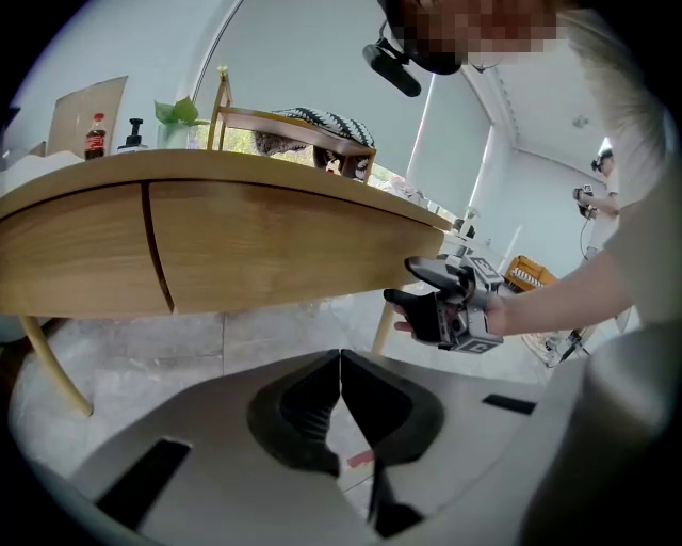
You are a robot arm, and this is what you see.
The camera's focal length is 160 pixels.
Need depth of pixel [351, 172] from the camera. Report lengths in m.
Maybe 0.874 m.
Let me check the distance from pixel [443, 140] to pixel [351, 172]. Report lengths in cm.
Looks like 140.1 cm.
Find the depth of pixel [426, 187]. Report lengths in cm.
Roughly 153.1 cm from the viewpoint.
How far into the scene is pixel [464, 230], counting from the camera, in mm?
Approximately 1402 mm.
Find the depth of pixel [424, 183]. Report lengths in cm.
Maybe 149.5 cm.
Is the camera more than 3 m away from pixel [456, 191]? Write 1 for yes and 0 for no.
0
